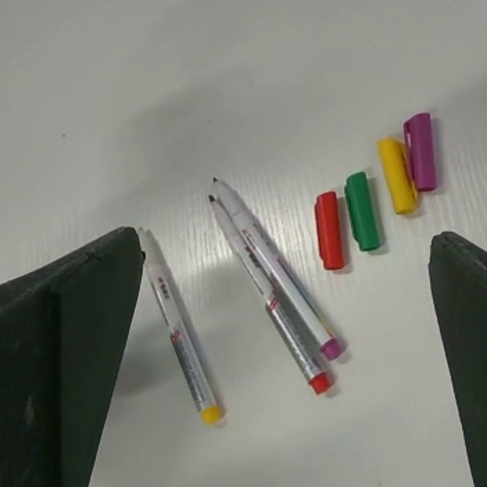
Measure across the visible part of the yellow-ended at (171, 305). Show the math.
Physical size ≈ 12.9 cm
Endpoints: (143, 230), (216, 425)
Apparent size = √((216 - 143)² + (425 - 230)²) = 208 px
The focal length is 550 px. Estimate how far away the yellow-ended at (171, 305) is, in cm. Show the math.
Depth = focal length · physical size / apparent size = 550 · 12.9 / 208 = 34.1 cm
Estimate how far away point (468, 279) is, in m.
0.117
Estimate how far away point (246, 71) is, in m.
0.359
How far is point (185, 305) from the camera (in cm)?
32.8
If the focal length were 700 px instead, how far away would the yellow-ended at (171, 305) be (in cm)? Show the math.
Depth = focal length · physical size / apparent size = 700 · 12.9 / 208 = 43.4 cm
